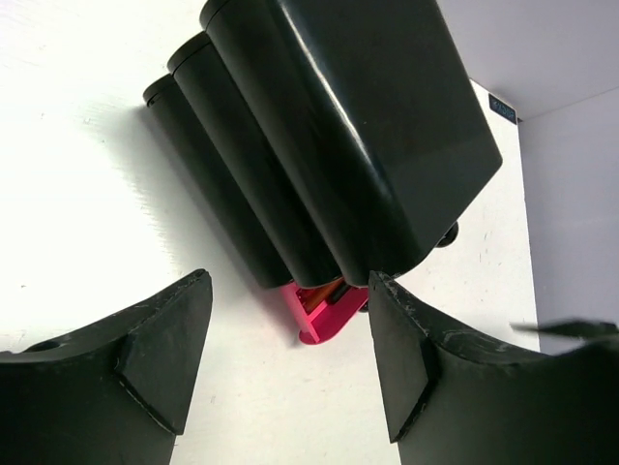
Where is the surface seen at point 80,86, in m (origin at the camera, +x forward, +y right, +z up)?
(0.298, -0.176, 0.119)

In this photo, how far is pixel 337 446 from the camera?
0.400 meters

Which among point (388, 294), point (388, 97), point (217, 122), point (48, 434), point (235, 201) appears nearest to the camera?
point (48, 434)

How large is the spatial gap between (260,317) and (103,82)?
0.805ft

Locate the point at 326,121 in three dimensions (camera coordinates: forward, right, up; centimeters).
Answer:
(21.1, 1.3, 6.4)

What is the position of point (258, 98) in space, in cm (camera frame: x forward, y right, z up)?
(21.6, -2.5, 7.9)

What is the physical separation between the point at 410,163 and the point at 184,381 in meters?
0.182

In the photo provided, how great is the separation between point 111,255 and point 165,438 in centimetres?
22.9

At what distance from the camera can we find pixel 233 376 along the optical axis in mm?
343

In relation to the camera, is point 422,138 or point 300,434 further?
point 300,434

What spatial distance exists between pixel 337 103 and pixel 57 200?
0.218 m

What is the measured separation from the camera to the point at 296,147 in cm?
22.2

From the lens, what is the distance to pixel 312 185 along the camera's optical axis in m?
0.228

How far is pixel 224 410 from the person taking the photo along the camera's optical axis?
33.3 centimetres

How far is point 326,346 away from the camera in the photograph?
0.410 meters

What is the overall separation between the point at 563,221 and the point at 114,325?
2.838ft

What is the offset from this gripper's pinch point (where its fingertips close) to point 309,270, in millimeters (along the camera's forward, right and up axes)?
(132, 10, -9)

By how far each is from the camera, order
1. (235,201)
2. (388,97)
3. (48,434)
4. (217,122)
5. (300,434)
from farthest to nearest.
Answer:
(300,434), (235,201), (217,122), (388,97), (48,434)

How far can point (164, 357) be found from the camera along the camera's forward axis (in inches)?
3.95

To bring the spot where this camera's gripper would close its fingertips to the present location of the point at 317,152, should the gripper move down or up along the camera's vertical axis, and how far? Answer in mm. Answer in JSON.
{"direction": "up", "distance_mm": 65}

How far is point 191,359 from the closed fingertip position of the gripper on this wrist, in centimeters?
4.6

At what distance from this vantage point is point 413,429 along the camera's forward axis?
87 millimetres

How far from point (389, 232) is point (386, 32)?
127 millimetres

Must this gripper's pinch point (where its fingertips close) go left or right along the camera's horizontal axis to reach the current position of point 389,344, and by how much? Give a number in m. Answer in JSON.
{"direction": "right", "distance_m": 0.031}

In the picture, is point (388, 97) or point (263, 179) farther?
point (263, 179)

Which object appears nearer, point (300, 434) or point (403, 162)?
point (403, 162)

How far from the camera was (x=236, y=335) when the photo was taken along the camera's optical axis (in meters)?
0.350
